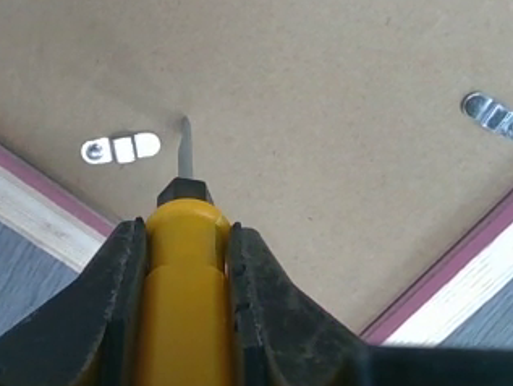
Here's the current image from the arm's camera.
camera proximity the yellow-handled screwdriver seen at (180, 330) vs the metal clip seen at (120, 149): yellow-handled screwdriver
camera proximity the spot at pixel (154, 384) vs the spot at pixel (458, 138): spot at pixel (154, 384)
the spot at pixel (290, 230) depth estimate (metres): 0.233
